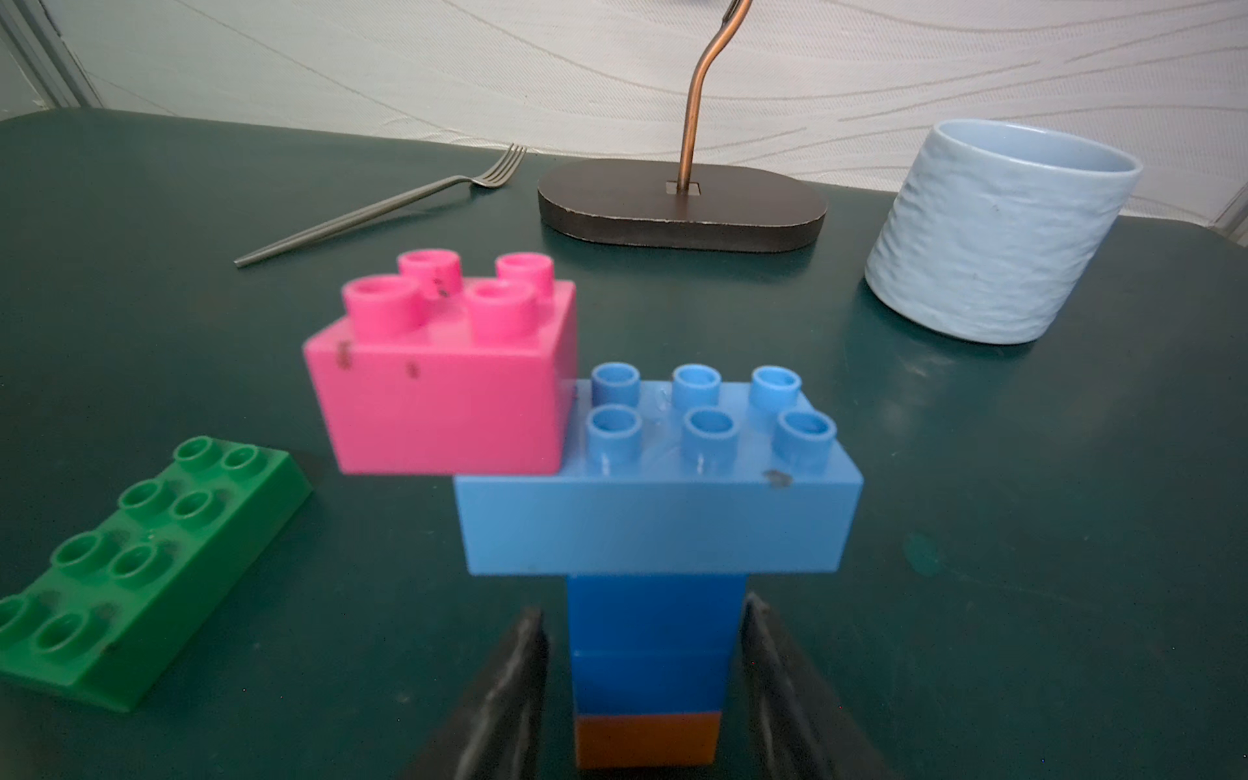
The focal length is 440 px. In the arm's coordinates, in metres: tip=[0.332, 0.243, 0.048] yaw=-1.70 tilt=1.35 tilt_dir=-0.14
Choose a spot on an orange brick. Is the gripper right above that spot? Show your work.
Orange brick: at (617, 740)
Going straight down, the gripper lands at: (635, 632)
Offset right in the image ≈ -0.002 m
Offset up in the image ≈ -0.012 m
Image right, in the arm's axes = (cos(yaw), sin(yaw)) = (cos(-1.70), sin(-1.70)) = (-0.129, -0.992)
Image up, in the arm's axes = (-sin(yaw), cos(yaw)) = (0.992, -0.129)
Move = offset right · image right + offset up · image up = -0.002 · (-0.129, -0.992) + (-0.012) · (0.992, -0.129) = (-0.012, 0.004) m
Target = tip + move = (0.332, 0.243) + (-0.012, 0.004) = (0.320, 0.247) m
Distance to move = √((-0.012)² + 0.004²) = 0.013 m
Lined up (within 0.02 m)? 0.013 < 0.02, so yes
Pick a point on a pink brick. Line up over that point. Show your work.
Pink brick: at (444, 366)
Going straight down, the gripper lands at: (635, 632)
Offset right in the image ≈ -0.027 m
Offset up in the image ≈ 0.003 m
Image right, in the arm's axes = (cos(yaw), sin(yaw)) = (cos(-1.70), sin(-1.70)) = (-0.129, -0.992)
Image up, in the arm's axes = (-sin(yaw), cos(yaw)) = (0.992, -0.129)
Move = offset right · image right + offset up · image up = -0.027 · (-0.129, -0.992) + 0.003 · (0.992, -0.129) = (0.006, 0.026) m
Target = tip + move = (0.332, 0.243) + (0.006, 0.026) = (0.338, 0.269) m
Distance to move = √(0.006² + 0.026²) = 0.027 m
Lined up to begin with (within 0.02 m)? 0.027 ≥ 0.02, so no
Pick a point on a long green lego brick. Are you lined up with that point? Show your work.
Long green lego brick: at (192, 548)
Going straight down, the gripper lands at: (635, 632)
Offset right in the image ≈ -0.125 m
Offset up in the image ≈ 0.026 m
Image right, in the arm's axes = (cos(yaw), sin(yaw)) = (cos(-1.70), sin(-1.70)) = (-0.129, -0.992)
Image up, in the arm's axes = (-sin(yaw), cos(yaw)) = (0.992, -0.129)
Move = offset right · image right + offset up · image up = -0.125 · (-0.129, -0.992) + 0.026 · (0.992, -0.129) = (0.042, 0.121) m
Target = tip + move = (0.332, 0.243) + (0.042, 0.121) = (0.374, 0.364) m
Distance to move = √(0.042² + 0.121²) = 0.128 m
Lined up (within 0.02 m)? 0.128 ≥ 0.02, so no
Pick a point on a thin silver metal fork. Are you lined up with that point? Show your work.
Thin silver metal fork: at (491, 180)
Going straight down, the gripper lands at: (635, 632)
Offset right in the image ≈ -0.132 m
Offset up in the image ≈ 0.377 m
Image right, in the arm's axes = (cos(yaw), sin(yaw)) = (cos(-1.70), sin(-1.70)) = (-0.129, -0.992)
Image up, in the arm's axes = (-sin(yaw), cos(yaw)) = (0.992, -0.129)
Move = offset right · image right + offset up · image up = -0.132 · (-0.129, -0.992) + 0.377 · (0.992, -0.129) = (0.391, 0.082) m
Target = tip + move = (0.332, 0.243) + (0.391, 0.082) = (0.723, 0.325) m
Distance to move = √(0.391² + 0.082²) = 0.400 m
Lined up (within 0.02 m)? 0.400 ≥ 0.02, so no
